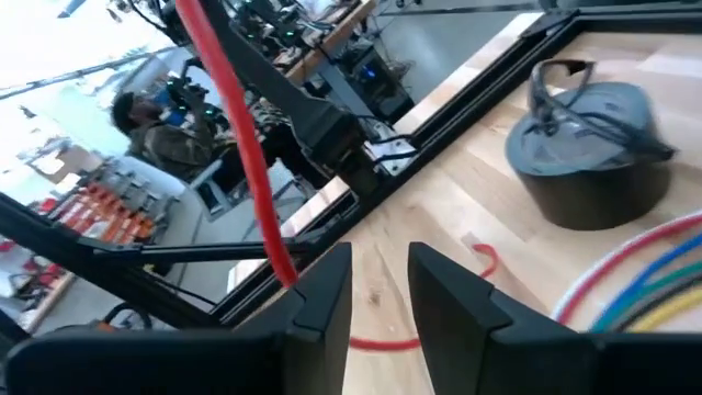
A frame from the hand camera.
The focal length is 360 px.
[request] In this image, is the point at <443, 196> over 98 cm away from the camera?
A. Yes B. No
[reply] B
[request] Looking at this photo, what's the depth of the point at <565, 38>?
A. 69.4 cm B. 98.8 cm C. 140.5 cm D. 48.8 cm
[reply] D
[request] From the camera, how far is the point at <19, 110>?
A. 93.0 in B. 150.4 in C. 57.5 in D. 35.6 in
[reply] B
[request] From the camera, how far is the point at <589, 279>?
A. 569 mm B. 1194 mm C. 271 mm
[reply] C
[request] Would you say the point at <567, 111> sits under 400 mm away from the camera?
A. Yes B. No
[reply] A
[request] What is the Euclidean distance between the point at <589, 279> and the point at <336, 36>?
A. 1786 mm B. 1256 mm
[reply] A
